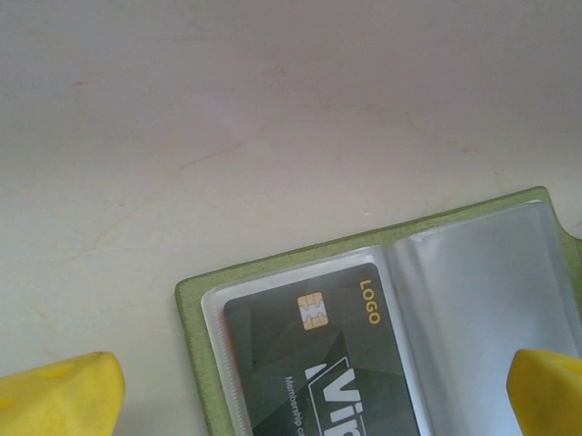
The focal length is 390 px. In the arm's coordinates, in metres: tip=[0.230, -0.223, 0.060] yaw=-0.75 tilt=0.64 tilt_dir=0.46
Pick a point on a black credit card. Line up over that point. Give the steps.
Black credit card: pixel (314, 345)
Where the gripper would land: (288, 349)
Gap right in the picture: about 0.009 m
Gap up in the picture: about 0.001 m
Picture right, in the arm's axes = (cos(yaw), sin(yaw)) = (cos(-0.75), sin(-0.75)) = (0.732, -0.682)
Picture up, in the arm's axes = (-sin(yaw), cos(yaw)) = (0.682, 0.732)
Move = gap right * picture right + gap up * picture up = 0.009 * (0.732, -0.682) + 0.001 * (0.682, 0.732) = (0.007, -0.005) m
Goal = tip + move = (0.230, -0.223) + (0.007, -0.005) = (0.237, -0.228) m
Length of the move = sqrt(0.007^2 + (-0.005)^2) = 0.009 m
Lined up before the move (within 0.02 m)? 0.009 < 0.02, so yes
